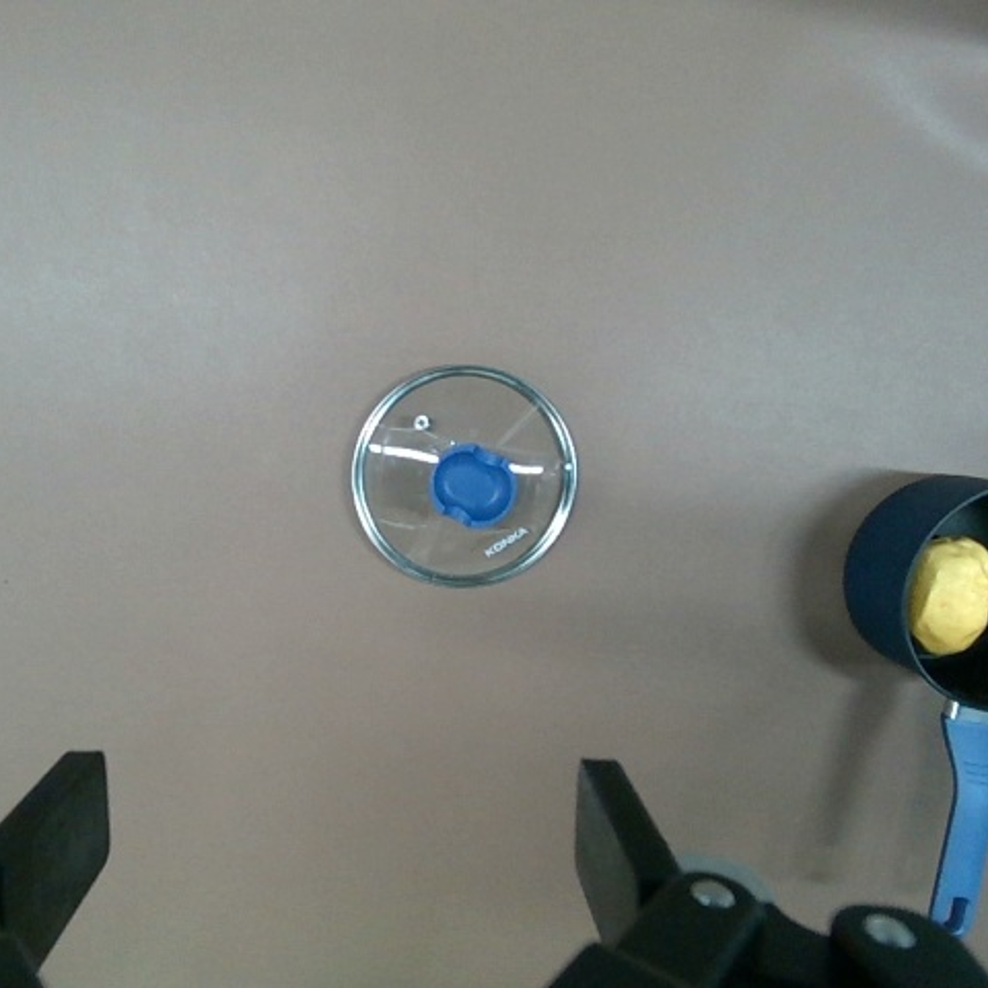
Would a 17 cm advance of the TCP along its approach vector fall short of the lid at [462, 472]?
yes
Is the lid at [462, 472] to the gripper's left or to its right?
The lid at [462, 472]? right.
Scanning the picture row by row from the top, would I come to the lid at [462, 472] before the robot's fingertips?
Yes.
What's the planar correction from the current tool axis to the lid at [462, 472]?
You'd move 5.9 cm to the right and 4.8 cm up.
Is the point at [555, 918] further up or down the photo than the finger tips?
The point at [555, 918] is further down in the photo.
